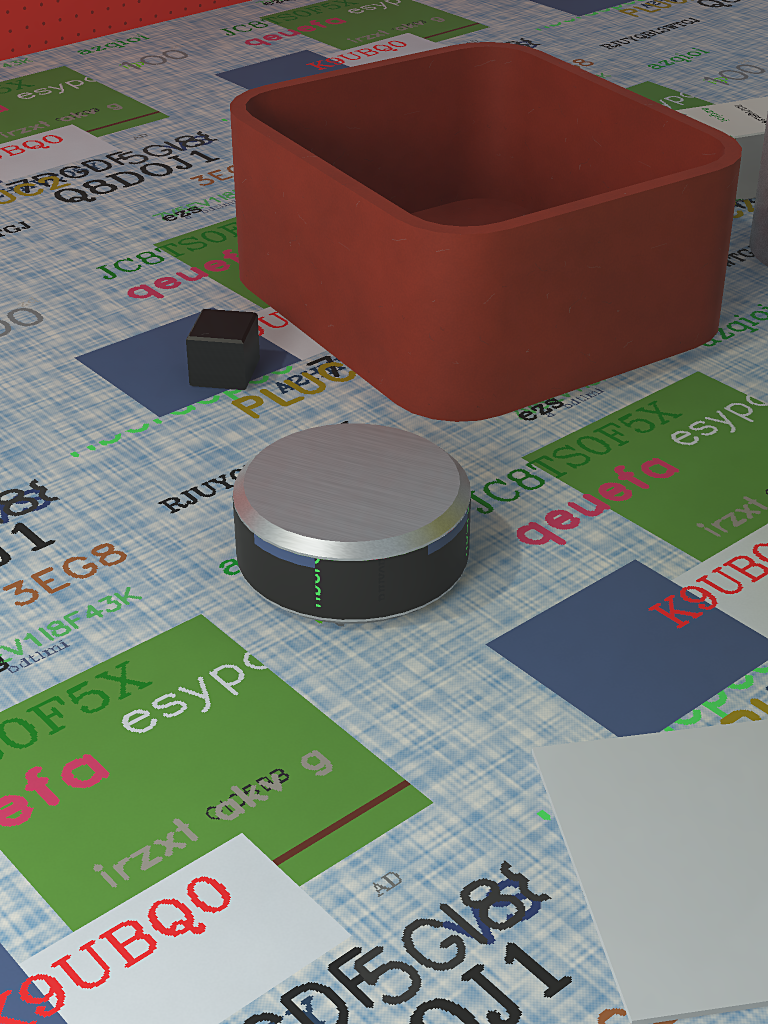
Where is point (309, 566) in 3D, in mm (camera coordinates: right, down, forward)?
(-25, 18, 537)

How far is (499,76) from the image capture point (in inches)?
31.98

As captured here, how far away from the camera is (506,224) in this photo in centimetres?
62.5

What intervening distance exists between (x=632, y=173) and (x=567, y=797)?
0.38 m

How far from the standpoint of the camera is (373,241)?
2.136 ft

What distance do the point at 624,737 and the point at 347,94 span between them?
400 millimetres

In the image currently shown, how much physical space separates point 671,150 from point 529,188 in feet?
0.38

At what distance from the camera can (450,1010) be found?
41.8 cm

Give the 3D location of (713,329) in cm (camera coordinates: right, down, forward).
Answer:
(15.0, -8.3, 72.4)

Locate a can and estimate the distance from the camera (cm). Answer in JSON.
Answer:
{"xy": [352, 523], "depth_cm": 54.3}

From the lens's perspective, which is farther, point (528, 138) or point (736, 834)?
point (528, 138)

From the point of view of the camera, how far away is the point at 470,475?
632 millimetres

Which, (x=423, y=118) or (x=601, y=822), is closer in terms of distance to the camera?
(x=601, y=822)

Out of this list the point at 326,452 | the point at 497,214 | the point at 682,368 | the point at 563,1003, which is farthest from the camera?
the point at 497,214

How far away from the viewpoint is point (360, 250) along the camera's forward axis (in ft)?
2.17

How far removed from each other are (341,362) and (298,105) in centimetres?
14.3

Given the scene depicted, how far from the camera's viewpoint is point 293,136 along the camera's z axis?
0.77 metres

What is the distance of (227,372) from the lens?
68.3 centimetres
